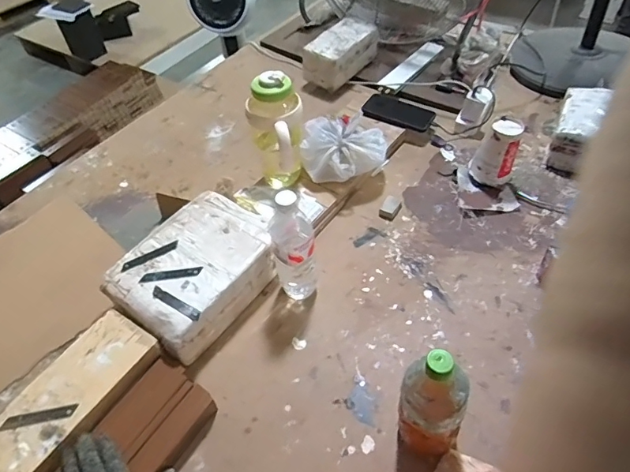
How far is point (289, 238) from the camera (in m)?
0.715
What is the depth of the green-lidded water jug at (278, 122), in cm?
88.0
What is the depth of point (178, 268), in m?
0.749
